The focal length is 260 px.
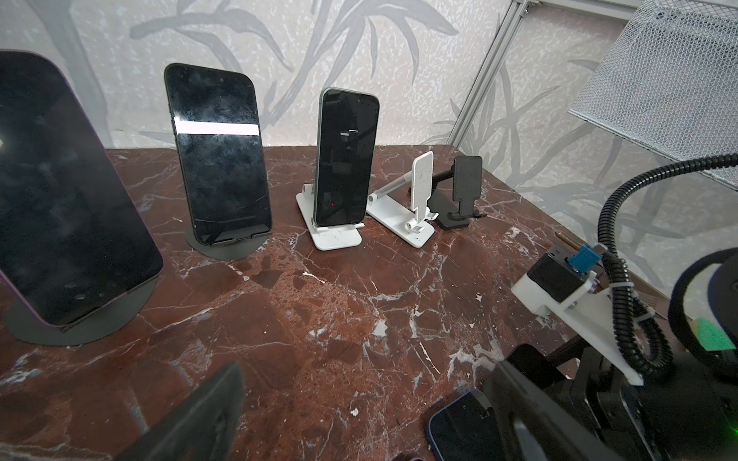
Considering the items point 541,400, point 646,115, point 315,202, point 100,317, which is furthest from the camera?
point 646,115

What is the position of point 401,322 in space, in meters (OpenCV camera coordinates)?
(0.038, 0.097, 0.287)

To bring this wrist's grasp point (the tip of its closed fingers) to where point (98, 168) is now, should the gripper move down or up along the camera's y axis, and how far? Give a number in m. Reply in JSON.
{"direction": "up", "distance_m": 0.089}

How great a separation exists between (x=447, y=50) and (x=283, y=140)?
44.5 cm

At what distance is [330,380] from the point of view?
0.224 meters

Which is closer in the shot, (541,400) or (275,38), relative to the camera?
(541,400)

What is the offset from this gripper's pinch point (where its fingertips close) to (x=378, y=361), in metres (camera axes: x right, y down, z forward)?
(0.010, 0.069, 0.153)

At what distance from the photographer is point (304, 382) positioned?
216 millimetres

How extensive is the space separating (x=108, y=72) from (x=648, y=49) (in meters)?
0.819

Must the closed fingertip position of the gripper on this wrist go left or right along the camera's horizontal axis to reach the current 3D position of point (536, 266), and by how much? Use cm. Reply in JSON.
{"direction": "right", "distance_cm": 13.5}

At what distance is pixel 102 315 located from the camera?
0.681ft

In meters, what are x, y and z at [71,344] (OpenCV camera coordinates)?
(-0.219, 0.079, 0.190)

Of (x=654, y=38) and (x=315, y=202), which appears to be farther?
(x=654, y=38)

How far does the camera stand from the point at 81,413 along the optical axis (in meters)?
0.167

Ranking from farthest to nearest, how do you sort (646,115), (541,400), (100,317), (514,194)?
(514,194)
(646,115)
(100,317)
(541,400)

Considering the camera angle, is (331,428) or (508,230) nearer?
(331,428)

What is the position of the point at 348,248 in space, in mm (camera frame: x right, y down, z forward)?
(-26, 25, 344)

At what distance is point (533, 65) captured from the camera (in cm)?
64.6

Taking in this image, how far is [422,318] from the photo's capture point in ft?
0.984

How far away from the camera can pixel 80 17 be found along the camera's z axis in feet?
0.974

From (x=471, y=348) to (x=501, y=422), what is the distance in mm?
223

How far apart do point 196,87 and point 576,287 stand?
0.340 m

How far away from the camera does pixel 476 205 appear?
0.550m

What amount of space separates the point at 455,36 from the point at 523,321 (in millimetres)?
605

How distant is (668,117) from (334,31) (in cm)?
57.8

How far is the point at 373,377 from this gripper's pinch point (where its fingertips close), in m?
0.160

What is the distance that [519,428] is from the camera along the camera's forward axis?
0.079 meters
